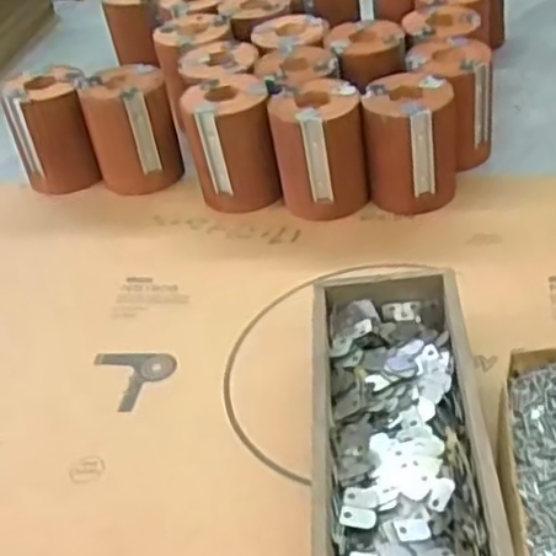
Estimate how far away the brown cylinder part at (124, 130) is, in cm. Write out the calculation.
Edge pixels: (117, 65), (148, 194)
Actual size ≈ 12.7 cm
Size in pixels = √((148 − 117)² + (194 − 65)²) = 133 px
Focal length ≈ 810 px
Distance = focal length × actual size ÷ size in pixels = 810 × 12.7 ÷ 133 = 77.3 cm
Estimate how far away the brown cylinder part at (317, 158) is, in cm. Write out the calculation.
Edge pixels: (311, 80), (324, 220)
Actual size ≈ 12.6 cm
Size in pixels = √((324 − 311)² + (220 − 80)²) = 141 px
Distance = focal length × actual size ÷ size in pixels = 810 × 12.6 ÷ 141 = 72.4 cm
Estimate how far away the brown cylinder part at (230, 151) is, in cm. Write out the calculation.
Edge pixels: (218, 78), (250, 211)
Actual size ≈ 12.6 cm
Size in pixels = √((250 − 218)² + (211 − 78)²) = 137 px
Distance = focal length × actual size ÷ size in pixels = 810 × 12.6 ÷ 137 = 74.5 cm
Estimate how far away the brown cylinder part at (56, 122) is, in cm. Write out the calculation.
Edge pixels: (40, 71), (62, 194)
Actual size ≈ 12.2 cm
Size in pixels = √((62 − 40)² + (194 − 71)²) = 125 px
Distance = focal length × actual size ÷ size in pixels = 810 × 12.2 ÷ 125 = 79.1 cm
